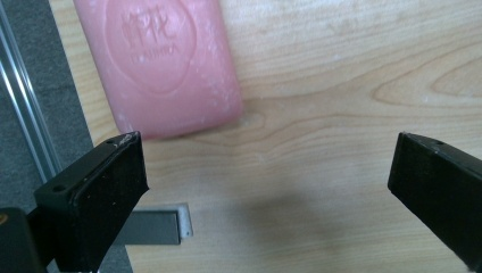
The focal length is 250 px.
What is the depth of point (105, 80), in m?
0.094
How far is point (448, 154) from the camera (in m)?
0.070
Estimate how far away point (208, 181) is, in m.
0.135
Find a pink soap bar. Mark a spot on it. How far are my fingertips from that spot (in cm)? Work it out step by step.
Where the fingertips would meet: pixel (263, 141), depth ≈ 11.2 cm
Pink soap bar: pixel (158, 63), depth ≈ 9.1 cm
Forward = object depth - fingertip depth = 9.1 - 11.2 = -2.1 cm
Right of the fingertips ≈ -4.0 cm
Down from the fingertips ≈ -2.9 cm
Straight-line distance = √(forward² + right² + down²) = √((-2.1)² + (-4.0)² + (-2.9)²) = 5.4 cm
